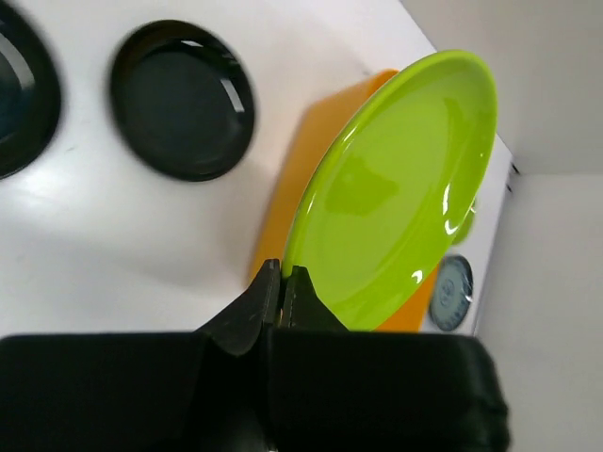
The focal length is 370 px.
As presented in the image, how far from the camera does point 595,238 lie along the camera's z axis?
780mm

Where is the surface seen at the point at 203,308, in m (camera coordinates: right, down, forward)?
(-0.104, 0.084, 0.394)

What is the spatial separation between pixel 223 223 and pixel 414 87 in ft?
0.909

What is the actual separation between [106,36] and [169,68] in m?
0.055

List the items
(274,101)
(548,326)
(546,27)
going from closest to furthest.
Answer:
(274,101), (546,27), (548,326)

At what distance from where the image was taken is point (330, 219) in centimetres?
18.4

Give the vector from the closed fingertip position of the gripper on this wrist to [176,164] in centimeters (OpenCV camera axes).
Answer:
(-11.4, -7.9, 20.4)

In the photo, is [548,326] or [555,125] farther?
[548,326]

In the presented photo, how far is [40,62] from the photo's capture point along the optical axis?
278 millimetres

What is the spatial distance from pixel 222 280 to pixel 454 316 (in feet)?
1.722

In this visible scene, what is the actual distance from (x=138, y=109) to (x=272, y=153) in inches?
6.07

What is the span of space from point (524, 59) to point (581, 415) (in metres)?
0.661

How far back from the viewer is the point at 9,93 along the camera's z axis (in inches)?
10.71

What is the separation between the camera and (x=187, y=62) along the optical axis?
1.167 feet

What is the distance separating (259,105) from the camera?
0.417 metres

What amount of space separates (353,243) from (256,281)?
0.314ft

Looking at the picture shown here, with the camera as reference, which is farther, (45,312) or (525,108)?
(525,108)

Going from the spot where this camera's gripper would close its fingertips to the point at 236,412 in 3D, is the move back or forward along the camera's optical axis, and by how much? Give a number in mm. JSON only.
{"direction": "back", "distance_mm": 93}

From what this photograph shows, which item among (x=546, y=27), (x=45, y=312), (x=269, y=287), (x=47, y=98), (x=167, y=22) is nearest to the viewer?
(x=269, y=287)

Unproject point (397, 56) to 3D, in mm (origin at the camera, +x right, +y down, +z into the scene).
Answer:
(147, -267, 566)

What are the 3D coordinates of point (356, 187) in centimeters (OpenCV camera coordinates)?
(2.8, -2.1, 18.7)

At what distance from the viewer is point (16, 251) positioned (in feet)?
0.943

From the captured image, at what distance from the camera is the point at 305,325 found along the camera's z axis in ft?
0.274

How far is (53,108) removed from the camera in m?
0.286

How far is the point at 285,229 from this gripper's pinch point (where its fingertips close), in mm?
230

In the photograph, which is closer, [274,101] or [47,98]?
[47,98]

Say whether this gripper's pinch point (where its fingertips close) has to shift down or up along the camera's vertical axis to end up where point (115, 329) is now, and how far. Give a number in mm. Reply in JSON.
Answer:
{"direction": "down", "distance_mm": 75}
